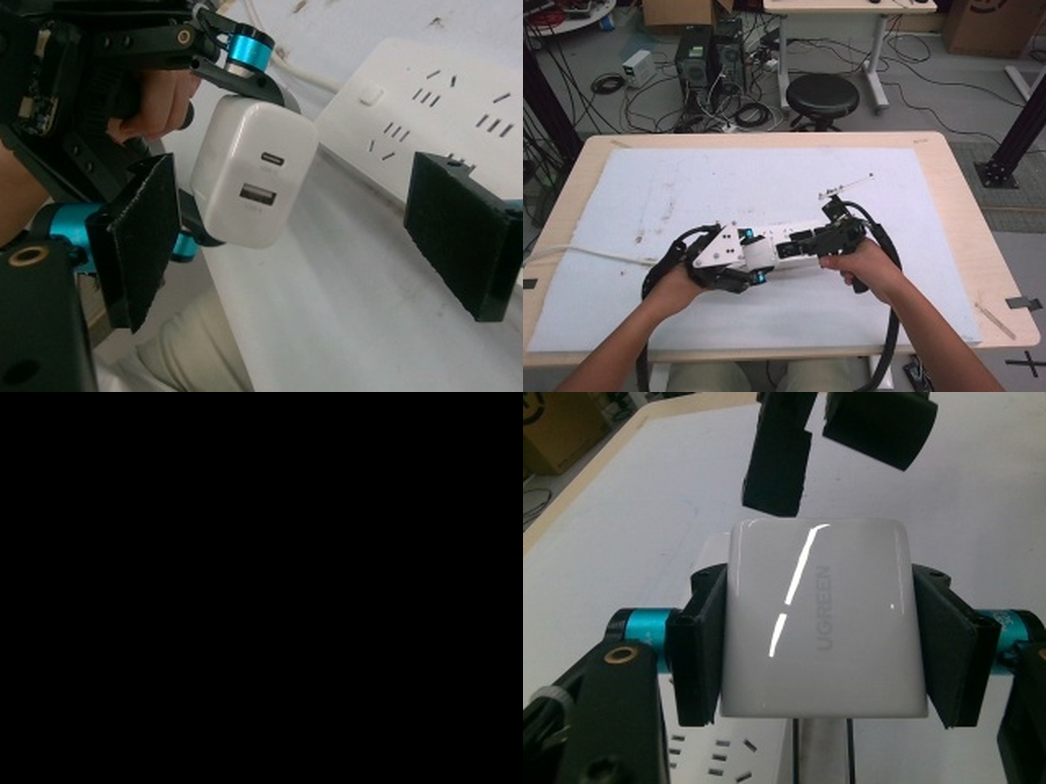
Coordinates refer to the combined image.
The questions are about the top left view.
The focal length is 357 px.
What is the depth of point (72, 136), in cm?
15.0
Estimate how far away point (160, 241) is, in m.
0.10
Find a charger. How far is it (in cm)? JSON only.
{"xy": [254, 178], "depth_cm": 11.5}
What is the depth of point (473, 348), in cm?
16.5
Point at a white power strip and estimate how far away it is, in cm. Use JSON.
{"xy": [473, 105], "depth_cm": 18.3}
